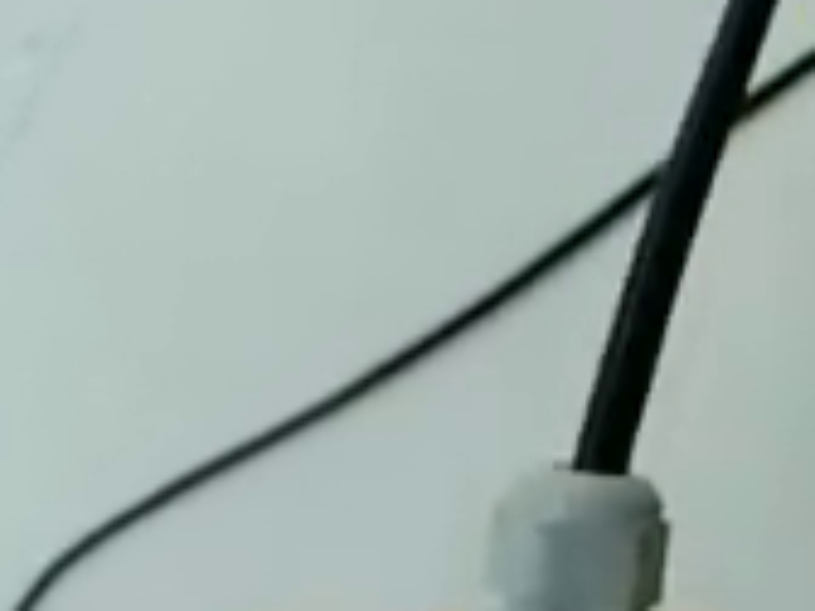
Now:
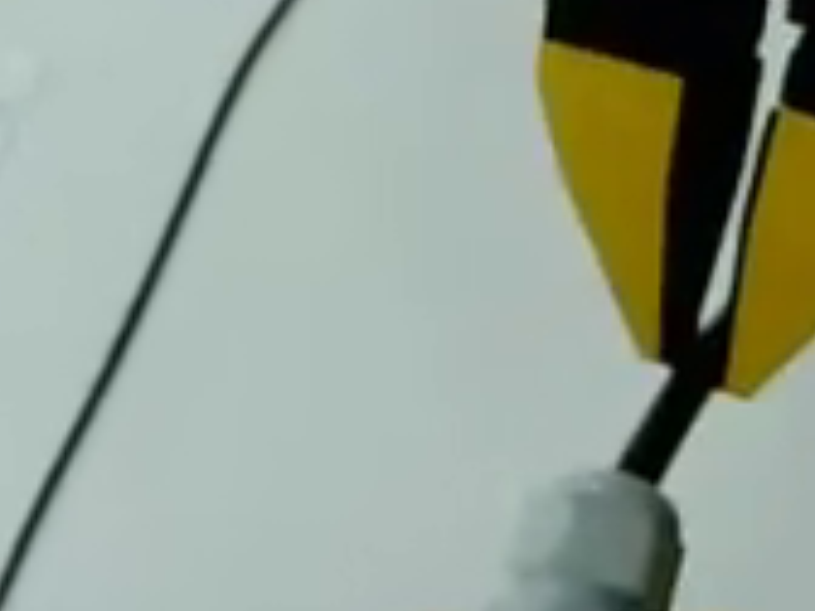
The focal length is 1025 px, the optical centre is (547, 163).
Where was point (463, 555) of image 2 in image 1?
[512, 500]
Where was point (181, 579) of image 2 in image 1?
[209, 524]
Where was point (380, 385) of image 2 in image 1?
[428, 328]
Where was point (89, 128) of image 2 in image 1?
[121, 72]
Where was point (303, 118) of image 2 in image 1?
[349, 64]
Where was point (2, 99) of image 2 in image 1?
[28, 43]
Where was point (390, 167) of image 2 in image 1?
[440, 112]
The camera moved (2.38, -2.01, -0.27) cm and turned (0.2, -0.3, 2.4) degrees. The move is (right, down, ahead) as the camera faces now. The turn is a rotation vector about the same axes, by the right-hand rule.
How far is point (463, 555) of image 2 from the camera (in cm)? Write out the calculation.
Match in image 1: (512, 500)
Lens distortion: too large to triangulate
Depth by eye ≈ 33.0 cm
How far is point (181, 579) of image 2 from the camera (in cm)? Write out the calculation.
Match in image 1: (209, 524)
Lens distortion: too large to triangulate
Depth by eye ≈ 37.0 cm
